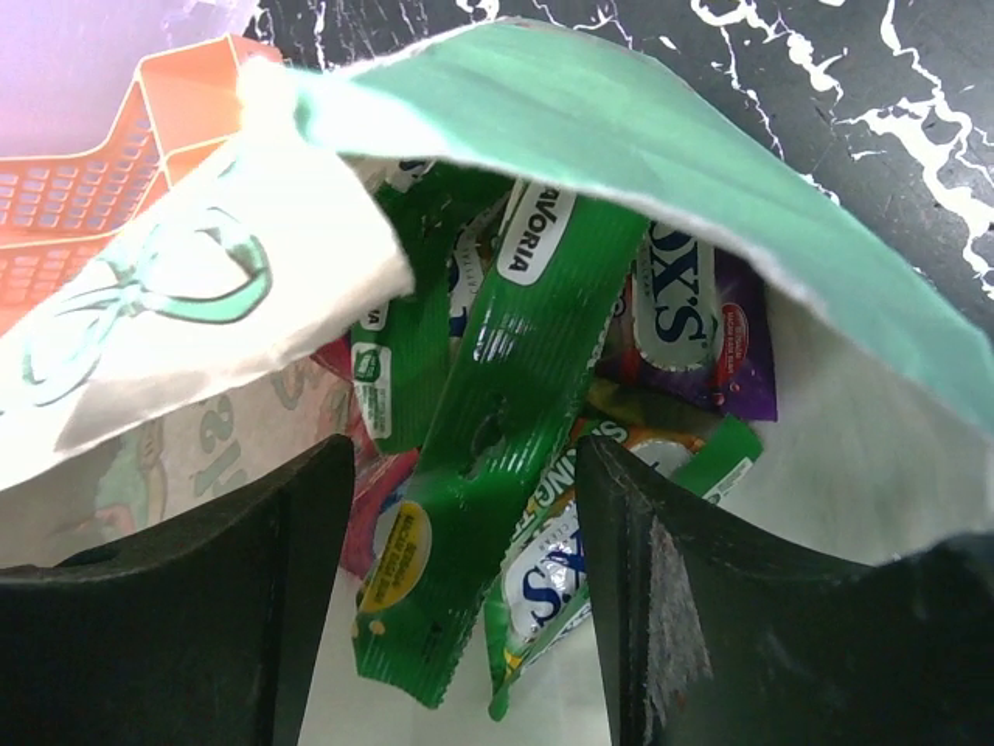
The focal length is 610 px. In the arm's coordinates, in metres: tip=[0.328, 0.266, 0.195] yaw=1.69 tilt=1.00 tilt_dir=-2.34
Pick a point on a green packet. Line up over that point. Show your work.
Green packet: at (519, 376)
Spot straight below the gripper: (464, 447)
Offset right in the picture ≈ 0.014 m
Offset up in the picture ≈ 0.019 m
Picture right, in the arm's axes = (cos(yaw), sin(yaw)) = (cos(1.69), sin(1.69)) = (-0.119, 0.993)
Picture up, in the arm's axes = (-sin(yaw), cos(yaw)) = (-0.993, -0.119)
Move = offset right * picture right + offset up * picture up = 0.014 * (-0.119, 0.993) + 0.019 * (-0.993, -0.119) = (-0.021, 0.012) m
Target = tip + move = (0.328, 0.266) + (-0.021, 0.012) = (0.307, 0.278) m
Length of the move = sqrt((-0.021)^2 + 0.012^2) = 0.024 m
Lined up to begin with (within 0.02 m)? 0.024 >= 0.02, so no
